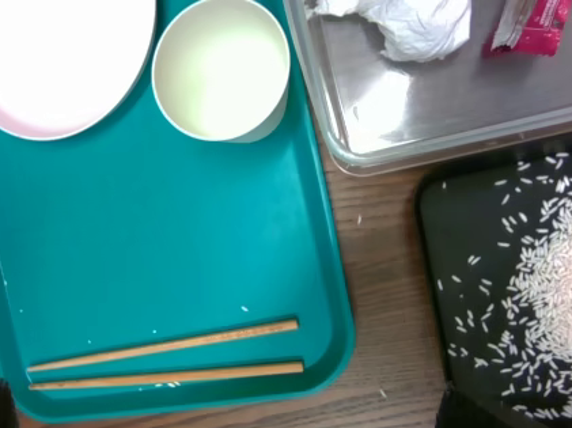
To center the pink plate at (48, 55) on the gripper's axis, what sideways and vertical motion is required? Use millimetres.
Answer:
left 145 mm, then up 62 mm
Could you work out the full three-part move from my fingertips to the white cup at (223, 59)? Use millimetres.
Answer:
left 2 mm, then up 62 mm, then forward 189 mm
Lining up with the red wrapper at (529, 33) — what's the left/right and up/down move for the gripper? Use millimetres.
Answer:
right 158 mm, then up 76 mm
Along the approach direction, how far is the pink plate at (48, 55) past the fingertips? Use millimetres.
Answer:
~313 mm
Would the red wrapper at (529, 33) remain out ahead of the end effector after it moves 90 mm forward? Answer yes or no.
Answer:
yes
